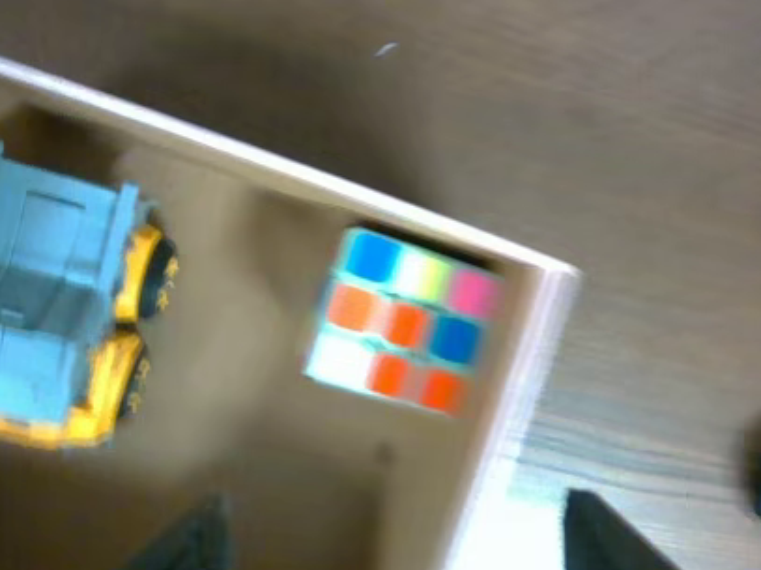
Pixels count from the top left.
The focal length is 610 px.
1. Fingertips to the multicolour puzzle cube: how far?
1. 1309 mm
2. 130 mm
3. 281 mm
4. 607 mm
2
2. In end-effector terms, how much left/right and up/down until the tool tip points at the toy truck?
1. left by 101 mm / up by 1 mm
2. right by 101 mm / up by 1 mm
1
3. How far ahead of the fingertips is the toy truck, measured along the gripper's pointing direction?
1. 181 mm
2. 62 mm
3. 106 mm
3
